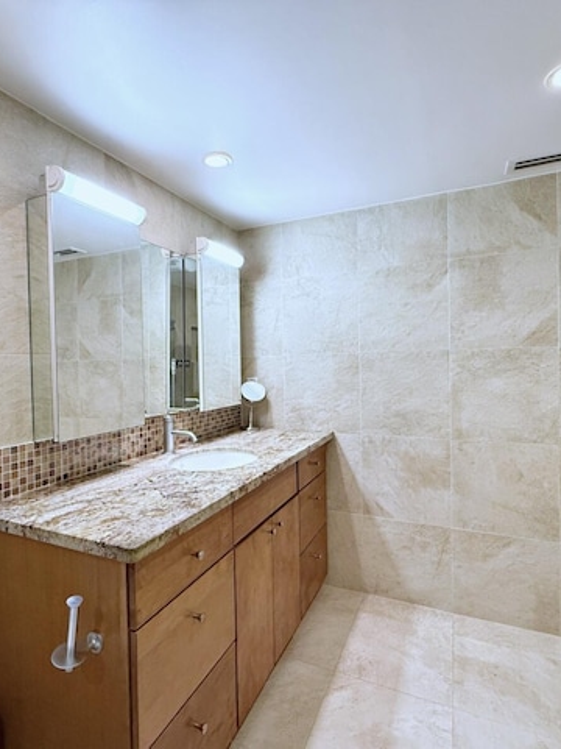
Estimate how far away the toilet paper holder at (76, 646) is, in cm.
91.7
